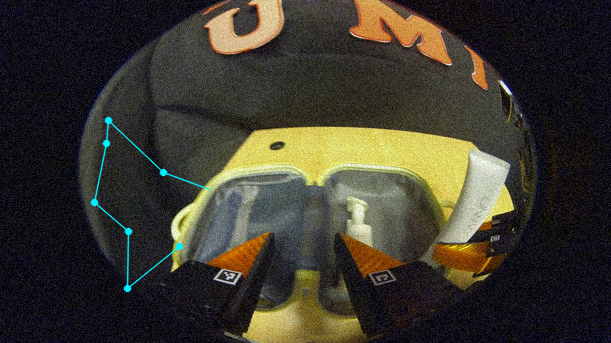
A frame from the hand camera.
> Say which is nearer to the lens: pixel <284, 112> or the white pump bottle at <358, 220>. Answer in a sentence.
The white pump bottle at <358, 220> is closer to the camera.
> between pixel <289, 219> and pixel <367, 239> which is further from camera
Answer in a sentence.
Pixel <289, 219> lies farther out.
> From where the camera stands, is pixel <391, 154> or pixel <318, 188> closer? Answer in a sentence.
Pixel <318, 188> is nearer.
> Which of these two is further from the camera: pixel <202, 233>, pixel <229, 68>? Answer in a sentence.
I'd go with pixel <229, 68>.
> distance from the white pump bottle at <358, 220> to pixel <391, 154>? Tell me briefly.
0.338 m
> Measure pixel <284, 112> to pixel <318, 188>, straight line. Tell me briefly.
approx 0.384 m
